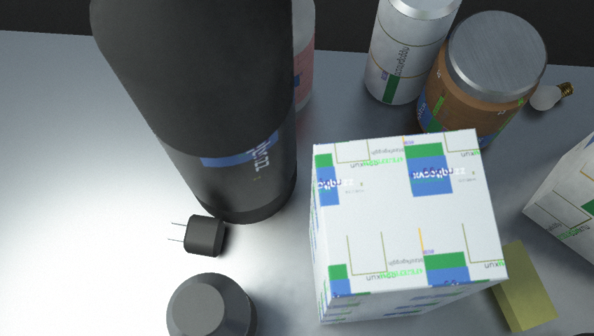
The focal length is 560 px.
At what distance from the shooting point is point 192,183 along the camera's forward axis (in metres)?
0.37

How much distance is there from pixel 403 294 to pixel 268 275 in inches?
7.51

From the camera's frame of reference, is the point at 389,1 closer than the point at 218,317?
No

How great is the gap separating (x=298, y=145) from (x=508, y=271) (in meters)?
0.19

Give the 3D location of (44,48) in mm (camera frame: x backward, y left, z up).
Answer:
(-504, 227, 108)

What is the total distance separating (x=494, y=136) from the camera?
445 millimetres

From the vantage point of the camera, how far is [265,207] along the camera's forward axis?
1.374 ft

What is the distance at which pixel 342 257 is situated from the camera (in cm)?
24.6

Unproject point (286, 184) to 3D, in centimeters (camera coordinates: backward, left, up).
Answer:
(-41.4, 0.8, -1.2)

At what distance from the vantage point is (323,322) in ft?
1.30

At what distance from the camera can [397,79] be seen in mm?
436

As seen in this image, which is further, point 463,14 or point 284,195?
point 463,14

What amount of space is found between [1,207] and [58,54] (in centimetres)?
14.4

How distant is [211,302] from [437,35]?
22.9 centimetres

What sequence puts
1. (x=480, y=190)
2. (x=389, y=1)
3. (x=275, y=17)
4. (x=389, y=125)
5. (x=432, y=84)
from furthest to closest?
(x=389, y=125) → (x=432, y=84) → (x=389, y=1) → (x=480, y=190) → (x=275, y=17)

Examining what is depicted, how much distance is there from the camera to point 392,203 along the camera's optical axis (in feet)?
0.83

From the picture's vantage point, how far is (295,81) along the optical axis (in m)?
0.43
